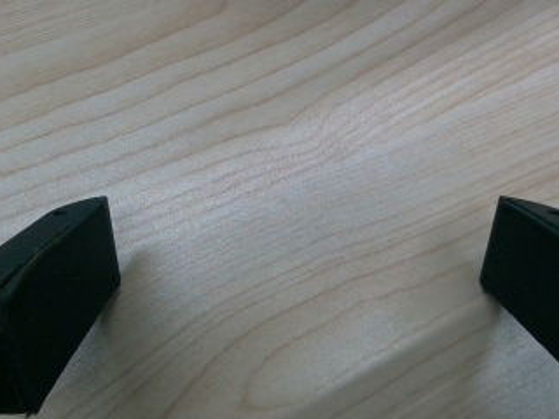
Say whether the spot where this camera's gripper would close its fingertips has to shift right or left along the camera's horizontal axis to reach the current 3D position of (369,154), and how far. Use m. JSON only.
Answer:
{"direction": "right", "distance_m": 0.027}

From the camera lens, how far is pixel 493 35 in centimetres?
17.3

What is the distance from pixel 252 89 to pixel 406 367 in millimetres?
114

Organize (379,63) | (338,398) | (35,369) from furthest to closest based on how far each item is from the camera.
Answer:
1. (379,63)
2. (338,398)
3. (35,369)

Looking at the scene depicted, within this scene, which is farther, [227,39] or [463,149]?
[227,39]

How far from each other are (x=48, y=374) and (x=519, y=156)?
161 millimetres

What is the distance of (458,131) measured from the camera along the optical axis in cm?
14.8

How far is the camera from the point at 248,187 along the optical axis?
5.26 inches

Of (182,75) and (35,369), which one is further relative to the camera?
(182,75)

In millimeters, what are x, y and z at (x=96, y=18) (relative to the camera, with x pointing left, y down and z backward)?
(83, -87, -168)

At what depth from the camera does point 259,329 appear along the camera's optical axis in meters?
0.11

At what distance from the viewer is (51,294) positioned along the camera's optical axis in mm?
68

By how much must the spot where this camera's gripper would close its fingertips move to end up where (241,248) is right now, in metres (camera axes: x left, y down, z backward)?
(0.019, 0.005, -0.010)

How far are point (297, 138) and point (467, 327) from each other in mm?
85

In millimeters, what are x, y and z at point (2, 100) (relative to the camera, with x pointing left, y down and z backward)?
(110, -43, -146)

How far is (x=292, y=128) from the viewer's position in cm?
14.6

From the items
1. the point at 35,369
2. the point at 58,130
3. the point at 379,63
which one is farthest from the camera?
the point at 379,63

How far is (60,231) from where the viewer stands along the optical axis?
0.239ft

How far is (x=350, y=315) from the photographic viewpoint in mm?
116

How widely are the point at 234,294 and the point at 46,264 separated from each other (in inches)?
2.36

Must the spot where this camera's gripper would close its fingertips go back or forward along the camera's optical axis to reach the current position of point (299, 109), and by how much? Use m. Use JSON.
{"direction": "forward", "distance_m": 0.036}

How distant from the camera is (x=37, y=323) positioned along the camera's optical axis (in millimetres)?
64

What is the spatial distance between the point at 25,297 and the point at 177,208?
0.07 meters

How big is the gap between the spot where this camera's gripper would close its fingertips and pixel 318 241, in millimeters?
14

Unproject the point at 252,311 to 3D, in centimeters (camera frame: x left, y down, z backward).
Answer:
(0.8, 3.1, -11.5)

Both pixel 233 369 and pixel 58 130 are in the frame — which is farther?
pixel 58 130

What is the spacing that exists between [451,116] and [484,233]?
0.164ft
